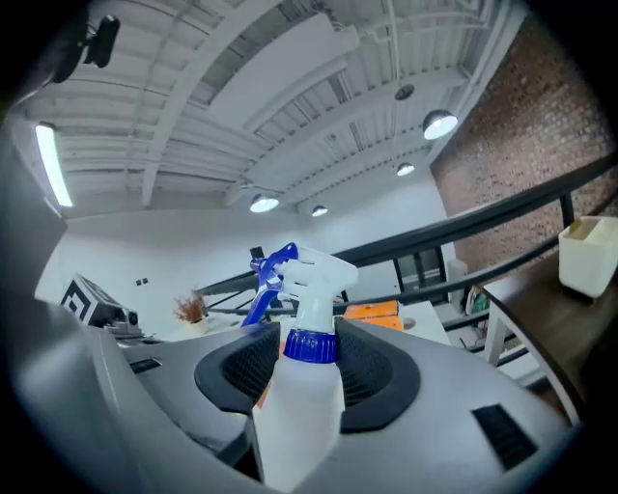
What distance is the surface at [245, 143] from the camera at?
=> 229.2 centimeters
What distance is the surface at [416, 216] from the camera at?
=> 470.9 centimeters
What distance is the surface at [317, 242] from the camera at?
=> 639.4 centimeters
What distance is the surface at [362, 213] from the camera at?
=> 551.3 centimeters
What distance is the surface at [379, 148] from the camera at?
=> 353.5 centimeters
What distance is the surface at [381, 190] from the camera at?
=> 510.1 centimeters
